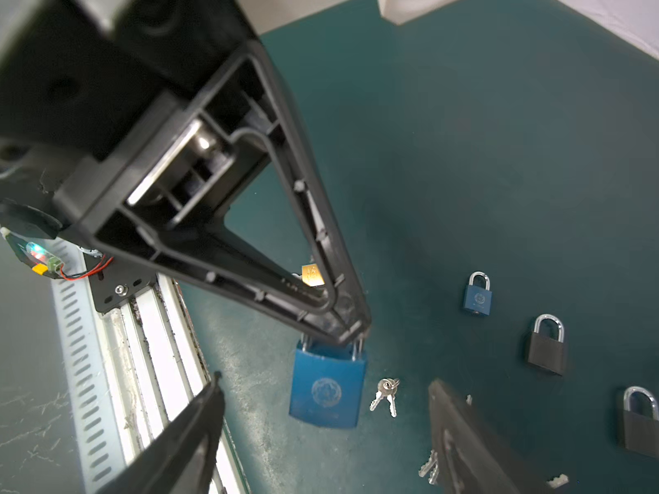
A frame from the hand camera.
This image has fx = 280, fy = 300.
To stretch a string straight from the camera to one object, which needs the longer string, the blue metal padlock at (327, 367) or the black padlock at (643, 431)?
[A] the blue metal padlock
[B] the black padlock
B

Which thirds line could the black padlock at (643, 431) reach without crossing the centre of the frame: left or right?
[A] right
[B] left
A

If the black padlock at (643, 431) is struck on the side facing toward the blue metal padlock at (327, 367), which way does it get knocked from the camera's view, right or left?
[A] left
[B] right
B

